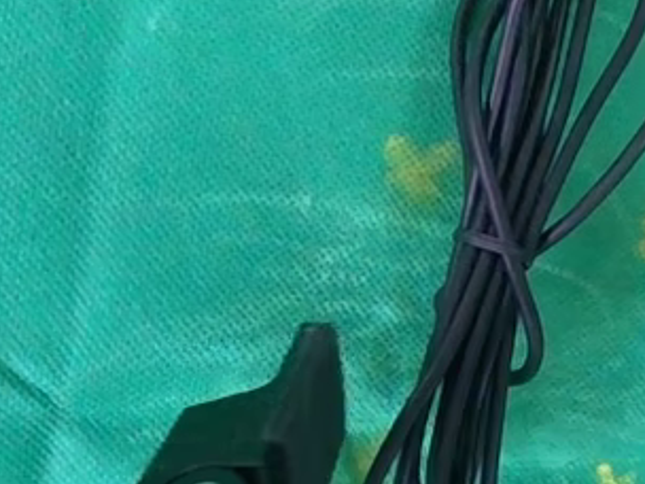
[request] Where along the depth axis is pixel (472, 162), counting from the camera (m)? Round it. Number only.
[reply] 0.16
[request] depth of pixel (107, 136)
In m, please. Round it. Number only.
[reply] 0.16
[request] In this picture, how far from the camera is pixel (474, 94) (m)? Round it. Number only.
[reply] 0.16
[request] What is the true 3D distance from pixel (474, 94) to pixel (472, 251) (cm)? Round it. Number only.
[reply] 3
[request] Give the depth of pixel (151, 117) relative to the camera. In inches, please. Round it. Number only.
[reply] 6
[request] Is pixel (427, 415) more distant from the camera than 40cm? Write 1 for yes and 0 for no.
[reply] 0
